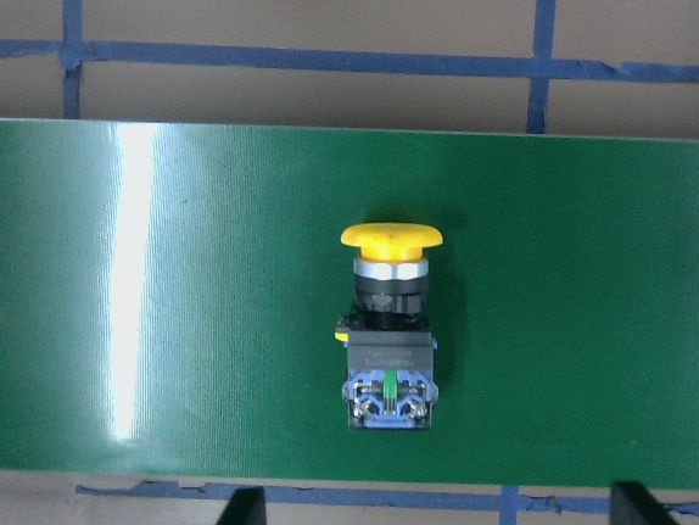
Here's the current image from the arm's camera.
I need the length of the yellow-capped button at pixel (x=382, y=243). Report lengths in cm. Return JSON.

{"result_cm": 3.9}

